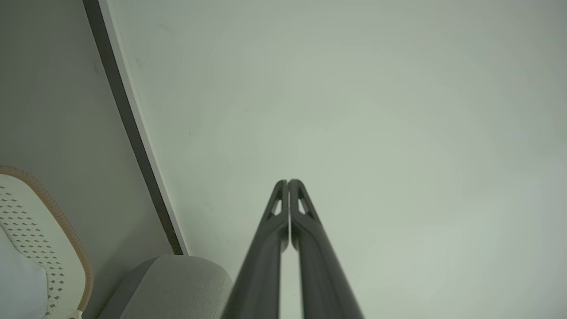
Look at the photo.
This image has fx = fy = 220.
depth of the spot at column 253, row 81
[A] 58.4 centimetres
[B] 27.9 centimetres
[A] 58.4 centimetres

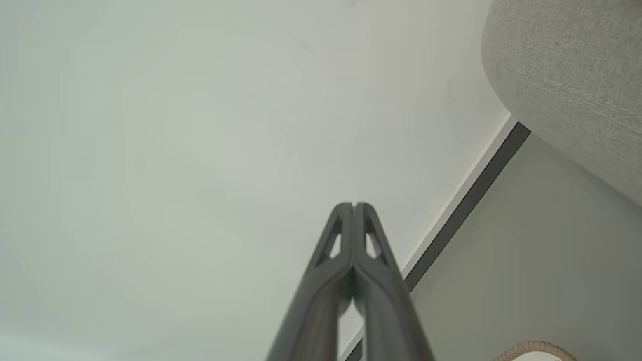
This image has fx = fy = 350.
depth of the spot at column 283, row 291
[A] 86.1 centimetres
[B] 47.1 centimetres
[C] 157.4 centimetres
[A] 86.1 centimetres

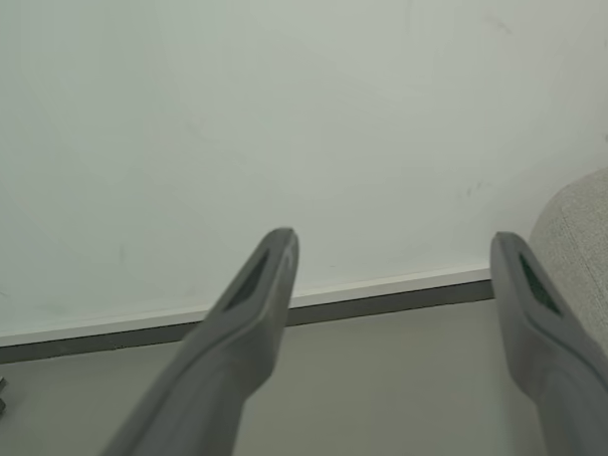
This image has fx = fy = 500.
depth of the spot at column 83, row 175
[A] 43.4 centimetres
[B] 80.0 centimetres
[B] 80.0 centimetres

